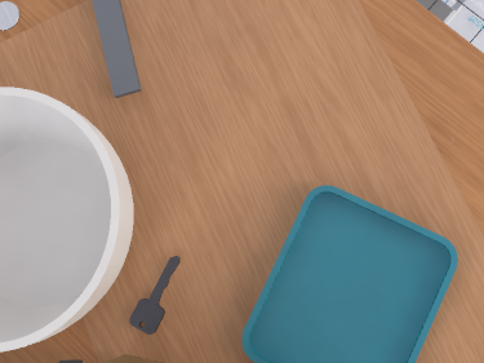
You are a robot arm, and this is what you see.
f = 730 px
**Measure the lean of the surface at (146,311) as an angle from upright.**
90°

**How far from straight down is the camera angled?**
12°

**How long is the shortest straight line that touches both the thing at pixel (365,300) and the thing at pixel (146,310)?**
5.3 cm

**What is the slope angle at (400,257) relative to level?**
0°

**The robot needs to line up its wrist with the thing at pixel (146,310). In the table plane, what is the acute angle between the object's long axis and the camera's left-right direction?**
63°

